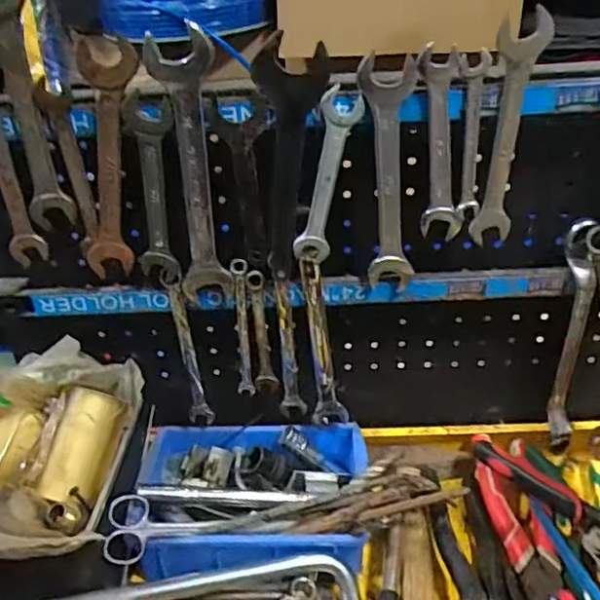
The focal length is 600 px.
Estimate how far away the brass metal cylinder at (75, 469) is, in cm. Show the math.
Edge pixels: (97, 390), (60, 531)
Real size across the view ≈ 11.1 cm
Size in pixels = sqrt((97 - 60)^2 + (531 - 390)^2) = 146 px
Distance from the camera = focal length * real size / size in pixels = 600 * 11.1 / 146 = 45.6 cm
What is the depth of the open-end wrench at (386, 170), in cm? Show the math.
Edge pixels: (372, 54), (372, 285)
Real size across the view ≈ 16.8 cm
Size in pixels = 285 - 54 = 231 px
Distance from the camera = focal length * real size / size in pixels = 600 * 16.8 / 231 = 43.6 cm
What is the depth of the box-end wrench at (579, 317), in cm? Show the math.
Edge pixels: (585, 219), (561, 451)
Real size across the view ≈ 20.3 cm
Size in pixels = sqrt((585 - 561)^2 + (451 - 219)^2) = 233 px
Distance from the camera = focal length * real size / size in pixels = 600 * 20.3 / 233 = 52.3 cm
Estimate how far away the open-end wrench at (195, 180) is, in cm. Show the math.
Edge pixels: (187, 30), (232, 295)
Real size across the view ≈ 19.5 cm
Size in pixels = sqrt((232 - 187)^2 + (295 - 30)^2) = 269 px
Distance from the camera = focal length * real size / size in pixels = 600 * 19.5 / 269 = 43.5 cm
